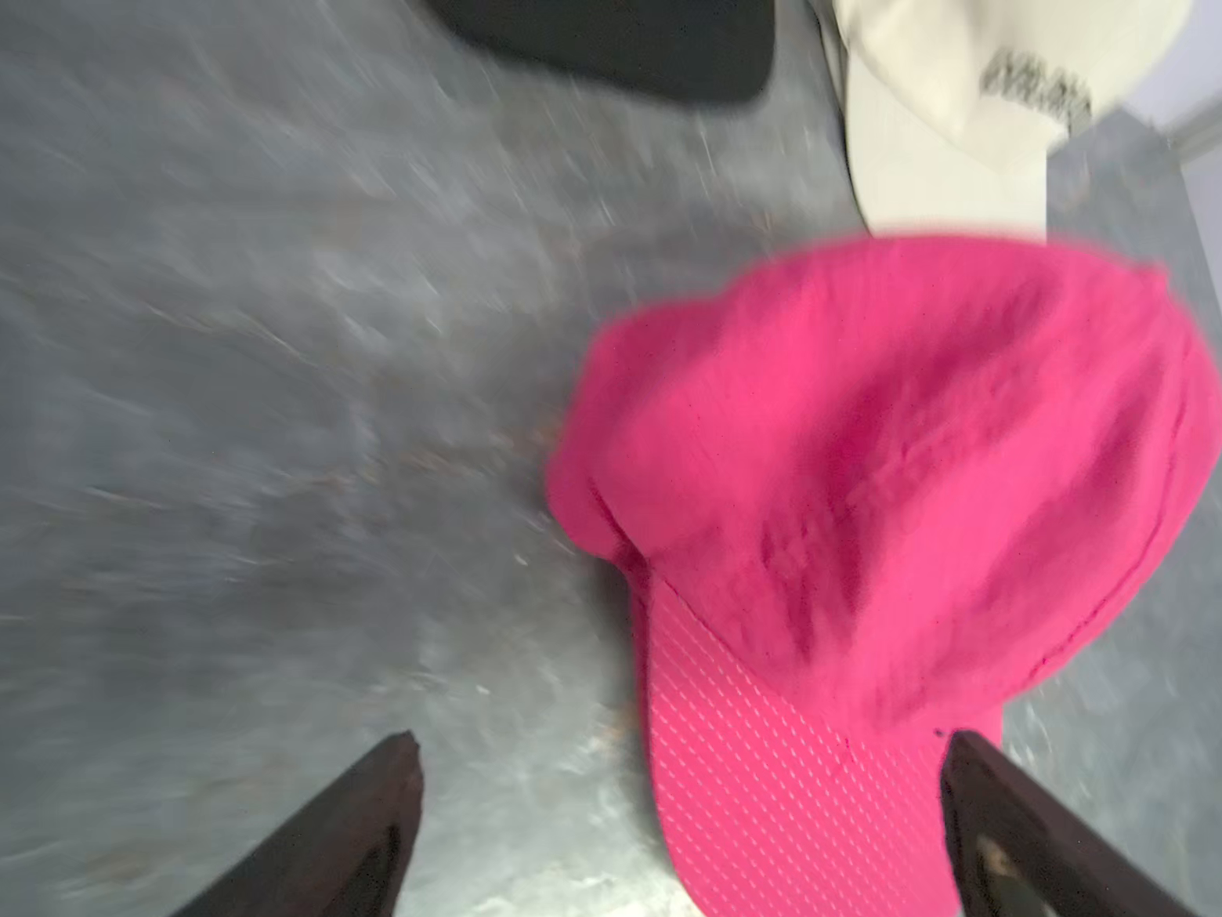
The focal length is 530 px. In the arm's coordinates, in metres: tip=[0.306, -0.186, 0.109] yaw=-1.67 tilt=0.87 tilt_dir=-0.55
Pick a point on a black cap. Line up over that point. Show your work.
Black cap: pixel (686, 50)
Spot straight below the gripper: (540, 701)
Gap right in the image ≈ 0.036 m
Gap up in the image ≈ 0.242 m
Image right, in the arm's axes = (cos(yaw), sin(yaw)) = (cos(-1.67), sin(-1.67)) = (-0.099, -0.995)
Image up, in the arm's axes = (-sin(yaw), cos(yaw)) = (0.995, -0.099)
Move = gap right * image right + gap up * image up = 0.036 * (-0.099, -0.995) + 0.242 * (0.995, -0.099) = (0.237, -0.060) m
Target = tip + move = (0.306, -0.186) + (0.237, -0.060) = (0.543, -0.246) m
Length of the move = sqrt(0.237^2 + (-0.060)^2) = 0.244 m
Lined up before the move (within 0.02 m)? 0.244 >= 0.02, so no
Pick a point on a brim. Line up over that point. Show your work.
Brim: pixel (800, 817)
Spot straight below the gripper: (540, 701)
Gap right in the image ≈ 0.091 m
Gap up in the image ≈ -0.039 m
Image right, in the arm's axes = (cos(yaw), sin(yaw)) = (cos(-1.67), sin(-1.67)) = (-0.099, -0.995)
Image up, in the arm's axes = (-sin(yaw), cos(yaw)) = (0.995, -0.099)
Move = gap right * image right + gap up * image up = 0.091 * (-0.099, -0.995) + (-0.039) * (0.995, -0.099) = (-0.048, -0.087) m
Target = tip + move = (0.306, -0.186) + (-0.048, -0.087) = (0.258, -0.273) m
Length of the move = sqrt((-0.048)^2 + (-0.087)^2) = 0.099 m
Lined up before the move (within 0.02 m)? 0.099 >= 0.02, so no
